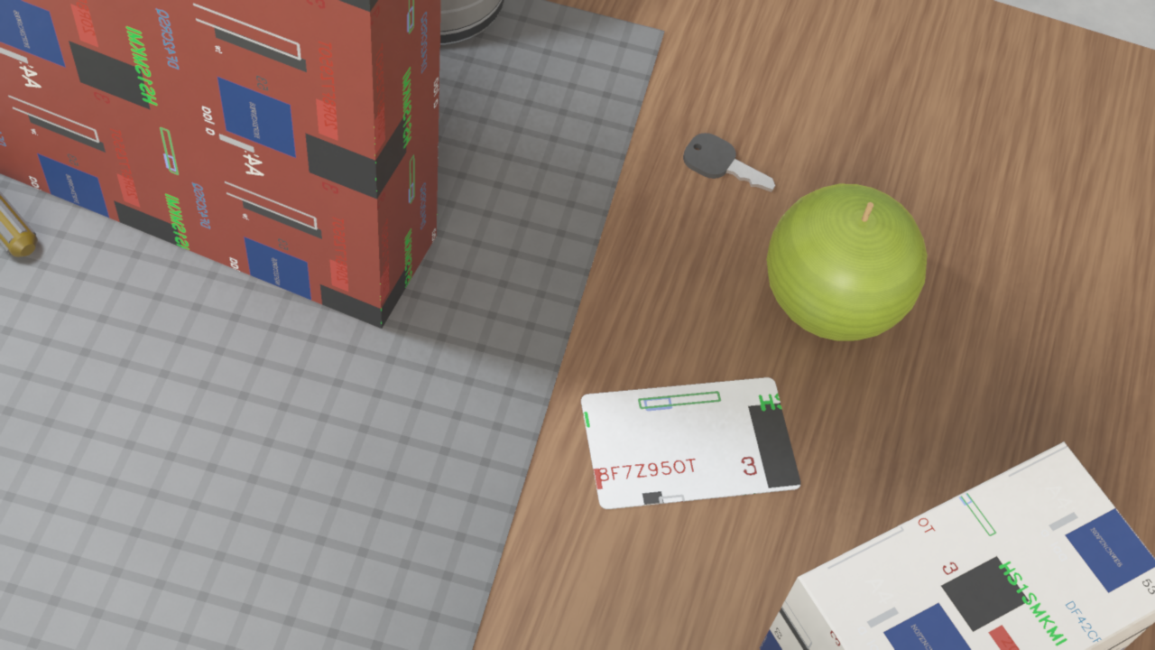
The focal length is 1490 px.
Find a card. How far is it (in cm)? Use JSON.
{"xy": [688, 442], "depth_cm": 63.2}
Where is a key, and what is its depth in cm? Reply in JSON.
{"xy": [721, 162], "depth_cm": 71.2}
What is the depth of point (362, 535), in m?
0.595
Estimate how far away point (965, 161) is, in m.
0.731
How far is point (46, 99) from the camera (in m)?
0.606
